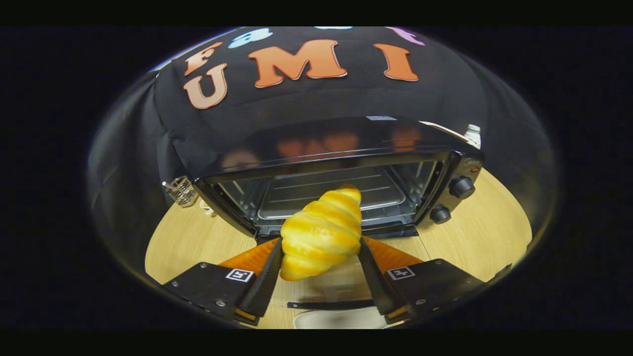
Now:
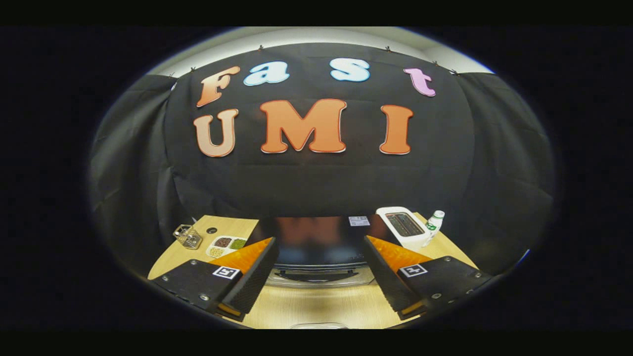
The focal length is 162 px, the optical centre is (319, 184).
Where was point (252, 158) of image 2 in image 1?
[248, 97]
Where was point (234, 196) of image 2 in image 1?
[235, 138]
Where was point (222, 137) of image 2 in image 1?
[214, 88]
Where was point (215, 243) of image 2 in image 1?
hidden
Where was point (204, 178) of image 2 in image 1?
[202, 130]
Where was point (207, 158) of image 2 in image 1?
[202, 112]
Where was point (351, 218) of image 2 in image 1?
[370, 117]
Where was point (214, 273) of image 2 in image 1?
on the gripper
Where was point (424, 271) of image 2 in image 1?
on the gripper
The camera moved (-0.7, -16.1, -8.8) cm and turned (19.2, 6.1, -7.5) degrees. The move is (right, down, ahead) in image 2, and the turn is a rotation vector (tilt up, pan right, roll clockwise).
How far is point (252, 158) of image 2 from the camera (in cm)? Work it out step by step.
Same point in image 1: (248, 97)
Lens distortion: too large to triangulate
Depth ≈ 73.8 cm
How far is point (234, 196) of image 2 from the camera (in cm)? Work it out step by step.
Same point in image 1: (235, 138)
Lens distortion: too large to triangulate
Depth ≈ 82.1 cm
